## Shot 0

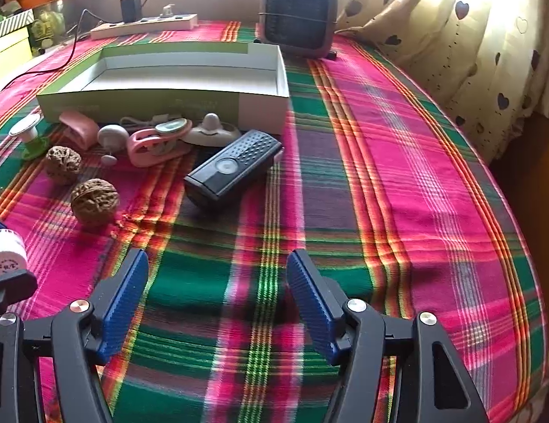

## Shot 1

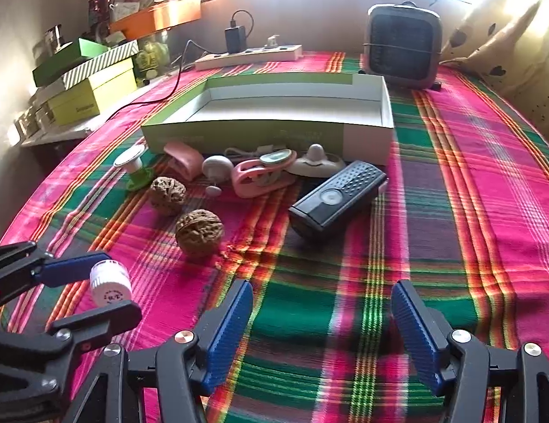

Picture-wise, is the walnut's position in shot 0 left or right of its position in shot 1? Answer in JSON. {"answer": "left"}
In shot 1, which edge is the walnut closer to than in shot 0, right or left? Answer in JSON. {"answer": "right"}
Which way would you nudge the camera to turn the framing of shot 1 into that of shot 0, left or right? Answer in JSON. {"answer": "right"}
